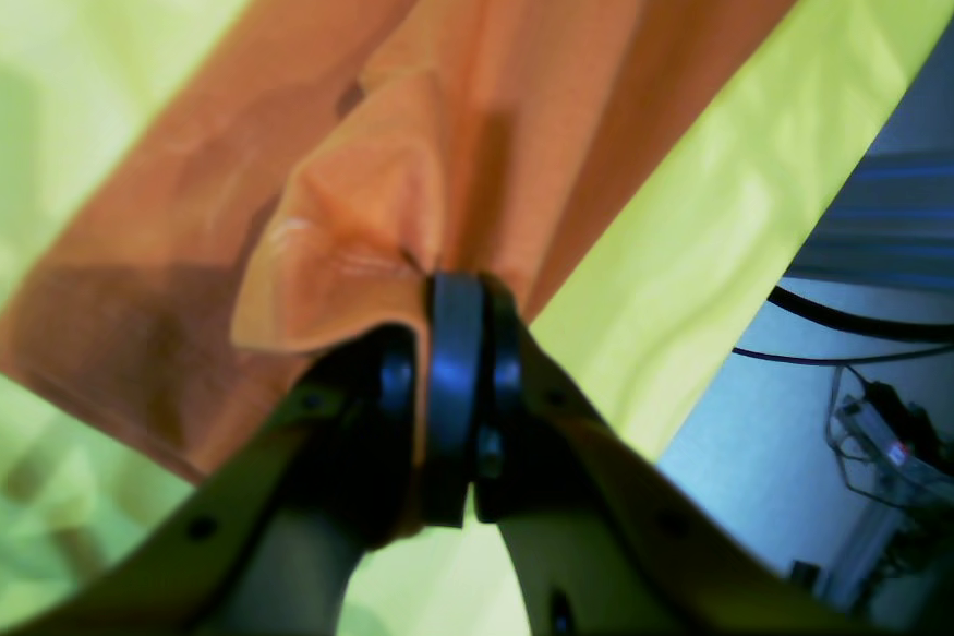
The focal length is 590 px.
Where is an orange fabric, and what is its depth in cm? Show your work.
Position in the image: (535, 62)
Endpoints: (243, 17), (562, 281)
Size in pixels = √((562 - 243)² + (281 - 17)²) = 414 px
Physical size ≈ 12.4 cm
Depth = focal length · physical size / size in pixels = 590 · 12.4 / 414 = 17.7 cm
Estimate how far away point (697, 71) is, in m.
0.21
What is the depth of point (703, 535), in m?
0.06
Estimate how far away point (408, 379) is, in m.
0.10
